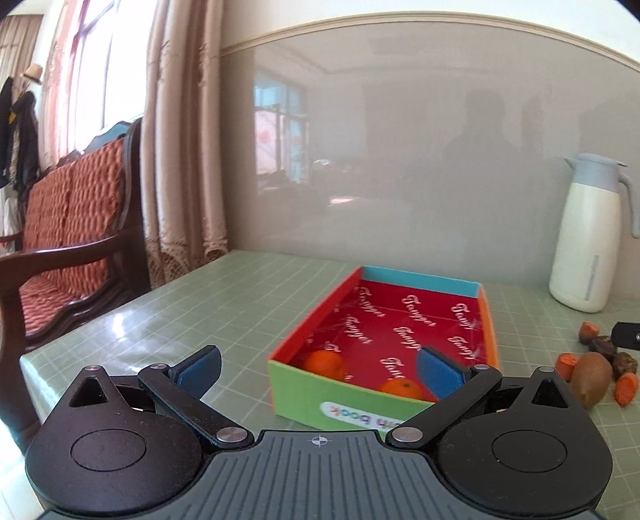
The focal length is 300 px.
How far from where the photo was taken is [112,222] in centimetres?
66.3

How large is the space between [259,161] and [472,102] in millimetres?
479

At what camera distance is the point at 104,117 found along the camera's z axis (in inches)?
38.93

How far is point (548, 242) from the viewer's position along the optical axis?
0.454 metres

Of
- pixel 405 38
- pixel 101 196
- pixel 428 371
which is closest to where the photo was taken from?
pixel 428 371

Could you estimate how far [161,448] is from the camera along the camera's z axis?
50 mm

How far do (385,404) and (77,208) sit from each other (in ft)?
3.656

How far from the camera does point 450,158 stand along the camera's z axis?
0.492m

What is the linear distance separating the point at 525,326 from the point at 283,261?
45.6cm

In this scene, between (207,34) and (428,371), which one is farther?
(207,34)

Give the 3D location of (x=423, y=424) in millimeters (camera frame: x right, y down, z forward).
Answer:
(26, 36, 64)

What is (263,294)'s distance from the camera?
445 mm

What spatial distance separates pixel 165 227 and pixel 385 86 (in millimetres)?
556

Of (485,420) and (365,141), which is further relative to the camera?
(365,141)

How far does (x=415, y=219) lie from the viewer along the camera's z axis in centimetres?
55.7

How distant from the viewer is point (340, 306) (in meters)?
0.337

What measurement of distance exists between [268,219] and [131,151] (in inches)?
17.09

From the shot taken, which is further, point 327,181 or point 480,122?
point 327,181

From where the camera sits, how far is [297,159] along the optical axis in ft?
2.010

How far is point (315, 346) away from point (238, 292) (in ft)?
0.706

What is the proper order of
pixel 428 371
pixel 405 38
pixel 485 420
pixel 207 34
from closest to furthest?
pixel 485 420
pixel 428 371
pixel 405 38
pixel 207 34

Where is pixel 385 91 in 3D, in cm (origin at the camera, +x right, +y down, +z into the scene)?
(13.1, -36.4, 49.6)

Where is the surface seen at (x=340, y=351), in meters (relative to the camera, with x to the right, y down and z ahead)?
(0.022, 0.078, 0.308)
